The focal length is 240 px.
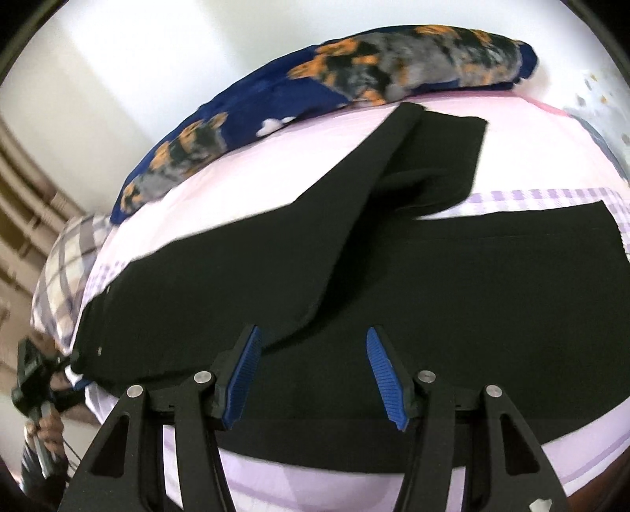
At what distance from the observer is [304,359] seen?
6.76 inches

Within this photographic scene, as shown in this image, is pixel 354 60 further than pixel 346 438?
Yes

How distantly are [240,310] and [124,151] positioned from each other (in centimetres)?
75.7

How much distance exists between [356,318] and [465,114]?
0.328 m

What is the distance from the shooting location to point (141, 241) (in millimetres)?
412

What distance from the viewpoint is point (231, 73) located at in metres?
0.383

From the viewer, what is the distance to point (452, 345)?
135 mm

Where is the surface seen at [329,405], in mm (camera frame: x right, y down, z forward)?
(11, 93, 148)

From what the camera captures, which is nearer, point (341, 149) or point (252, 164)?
point (341, 149)

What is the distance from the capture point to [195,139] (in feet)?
1.265

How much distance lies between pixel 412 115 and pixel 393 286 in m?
0.255

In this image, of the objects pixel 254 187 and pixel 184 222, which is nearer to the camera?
pixel 254 187

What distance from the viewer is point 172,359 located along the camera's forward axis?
7.84 inches

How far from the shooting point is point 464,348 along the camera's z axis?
13.1cm

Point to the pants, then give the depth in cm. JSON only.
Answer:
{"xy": [394, 284], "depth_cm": 17.4}

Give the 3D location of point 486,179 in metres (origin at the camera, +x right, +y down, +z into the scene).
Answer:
(0.172, -0.089, 0.186)

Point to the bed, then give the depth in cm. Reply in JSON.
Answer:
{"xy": [315, 150], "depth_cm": 31.5}

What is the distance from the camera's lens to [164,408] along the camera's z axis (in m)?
0.061

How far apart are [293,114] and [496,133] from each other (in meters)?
0.318
